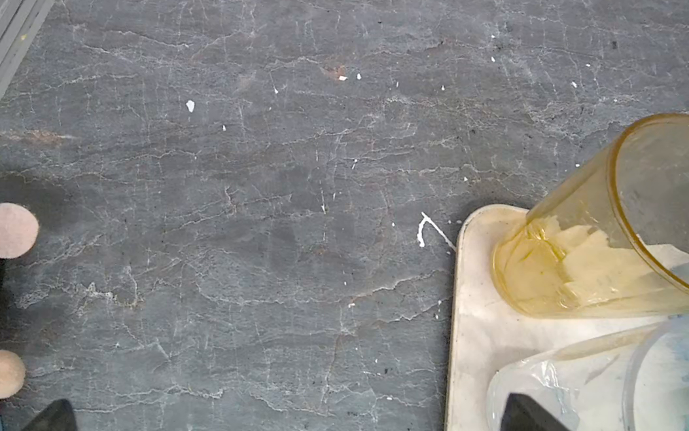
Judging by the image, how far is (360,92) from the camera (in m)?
0.365

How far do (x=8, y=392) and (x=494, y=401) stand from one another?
286 mm

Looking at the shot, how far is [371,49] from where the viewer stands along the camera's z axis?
1.250 ft

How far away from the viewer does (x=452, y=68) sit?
1.271 feet

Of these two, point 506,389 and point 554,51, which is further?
point 554,51

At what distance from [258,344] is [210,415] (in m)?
0.049

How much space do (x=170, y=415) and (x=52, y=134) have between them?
0.214m

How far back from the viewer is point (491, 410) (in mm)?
302

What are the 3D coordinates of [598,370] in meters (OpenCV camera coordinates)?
(0.104, 0.059, 0.203)

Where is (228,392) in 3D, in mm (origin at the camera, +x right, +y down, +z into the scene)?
(-76, 105, 281)

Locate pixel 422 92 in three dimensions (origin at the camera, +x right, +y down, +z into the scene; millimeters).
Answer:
(63, -98, 375)

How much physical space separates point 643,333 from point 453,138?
0.204 m

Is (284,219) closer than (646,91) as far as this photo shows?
Yes

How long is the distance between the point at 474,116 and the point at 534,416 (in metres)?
0.312

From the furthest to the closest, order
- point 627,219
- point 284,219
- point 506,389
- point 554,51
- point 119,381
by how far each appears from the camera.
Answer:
1. point 554,51
2. point 284,219
3. point 506,389
4. point 119,381
5. point 627,219

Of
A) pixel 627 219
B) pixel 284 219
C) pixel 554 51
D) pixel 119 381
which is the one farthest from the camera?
pixel 554 51

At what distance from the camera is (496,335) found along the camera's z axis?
1.050 feet

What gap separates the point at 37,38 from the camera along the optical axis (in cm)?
33.3

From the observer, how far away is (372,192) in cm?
34.0

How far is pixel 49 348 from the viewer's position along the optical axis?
0.883 feet

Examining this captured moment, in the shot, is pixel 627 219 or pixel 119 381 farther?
pixel 119 381

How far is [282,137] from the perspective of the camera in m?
0.342

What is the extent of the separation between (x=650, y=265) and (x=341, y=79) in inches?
9.69
